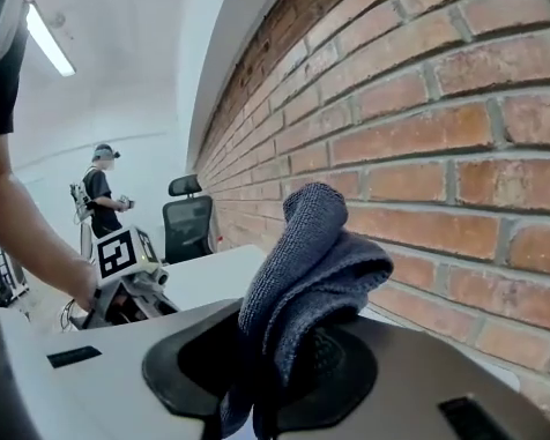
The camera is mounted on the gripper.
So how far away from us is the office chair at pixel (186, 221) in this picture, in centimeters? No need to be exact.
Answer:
138 cm
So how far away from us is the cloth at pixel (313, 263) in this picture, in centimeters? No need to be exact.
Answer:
8 cm
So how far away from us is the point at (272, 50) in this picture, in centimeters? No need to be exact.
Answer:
35 cm
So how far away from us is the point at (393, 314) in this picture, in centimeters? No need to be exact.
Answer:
24 cm
